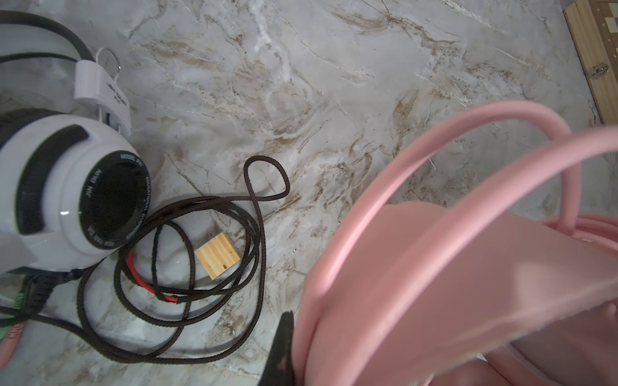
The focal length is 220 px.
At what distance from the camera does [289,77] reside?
10.01 inches

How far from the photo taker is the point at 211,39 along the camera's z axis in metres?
0.24

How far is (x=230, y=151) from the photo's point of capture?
229 millimetres

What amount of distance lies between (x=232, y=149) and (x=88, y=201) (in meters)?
0.12

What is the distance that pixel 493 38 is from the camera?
334 millimetres

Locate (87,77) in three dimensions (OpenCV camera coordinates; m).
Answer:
(-0.157, -0.085, 0.157)

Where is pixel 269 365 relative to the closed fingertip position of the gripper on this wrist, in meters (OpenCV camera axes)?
(-0.010, -0.004, -0.027)

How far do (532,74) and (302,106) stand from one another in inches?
15.05

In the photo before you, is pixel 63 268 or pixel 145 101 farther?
pixel 145 101

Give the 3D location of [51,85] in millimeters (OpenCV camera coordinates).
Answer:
(-235, -103, 202)

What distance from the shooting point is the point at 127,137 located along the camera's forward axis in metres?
0.19

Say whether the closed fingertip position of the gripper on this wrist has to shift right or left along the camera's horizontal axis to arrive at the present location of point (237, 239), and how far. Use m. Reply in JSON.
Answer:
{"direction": "left", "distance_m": 0.068}

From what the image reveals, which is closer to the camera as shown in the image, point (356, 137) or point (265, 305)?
point (265, 305)

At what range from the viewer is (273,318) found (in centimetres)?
21.7

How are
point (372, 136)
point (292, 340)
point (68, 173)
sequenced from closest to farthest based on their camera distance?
point (292, 340)
point (68, 173)
point (372, 136)

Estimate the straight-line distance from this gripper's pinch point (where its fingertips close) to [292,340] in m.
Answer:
0.02

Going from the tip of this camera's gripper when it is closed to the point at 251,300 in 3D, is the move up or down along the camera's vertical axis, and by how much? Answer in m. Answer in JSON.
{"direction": "down", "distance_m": 0.040}

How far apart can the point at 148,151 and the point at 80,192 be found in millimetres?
99

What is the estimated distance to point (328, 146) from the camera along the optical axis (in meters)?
0.25

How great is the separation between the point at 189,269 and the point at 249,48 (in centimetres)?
23.4

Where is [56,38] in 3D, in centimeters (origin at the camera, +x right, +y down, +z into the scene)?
(-23.7, -14.8, 20.8)

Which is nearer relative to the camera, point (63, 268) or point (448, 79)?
point (63, 268)

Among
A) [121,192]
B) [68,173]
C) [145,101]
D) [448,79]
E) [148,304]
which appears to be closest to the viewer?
[68,173]

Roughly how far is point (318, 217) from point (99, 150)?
0.18 m

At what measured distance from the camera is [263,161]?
0.23 metres

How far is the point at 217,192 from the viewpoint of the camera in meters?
0.22

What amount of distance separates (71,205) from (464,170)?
0.39 meters
